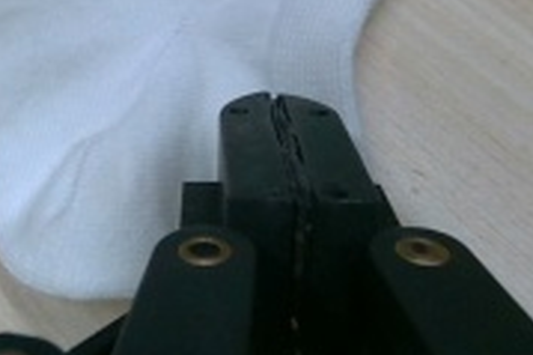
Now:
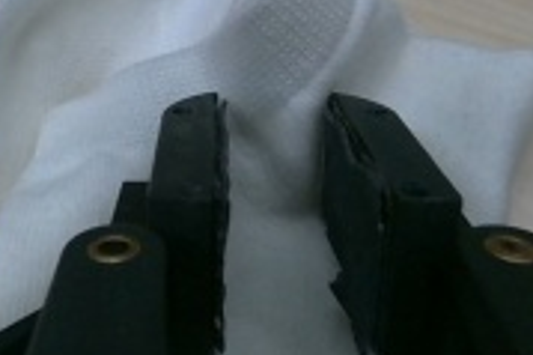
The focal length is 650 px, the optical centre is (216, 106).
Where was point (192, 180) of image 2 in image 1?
on the gripper
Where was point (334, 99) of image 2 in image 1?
on the gripper
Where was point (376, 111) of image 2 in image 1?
on the gripper
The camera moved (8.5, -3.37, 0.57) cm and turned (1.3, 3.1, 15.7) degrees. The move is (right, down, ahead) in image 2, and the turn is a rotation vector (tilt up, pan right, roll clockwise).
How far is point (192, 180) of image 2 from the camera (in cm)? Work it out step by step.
Match in image 1: it moves with the camera, so can't triangulate
Depth ≈ 7.5 cm
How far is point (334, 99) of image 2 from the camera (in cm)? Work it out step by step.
Match in image 1: it moves with the camera, so can't triangulate
Depth ≈ 9.7 cm
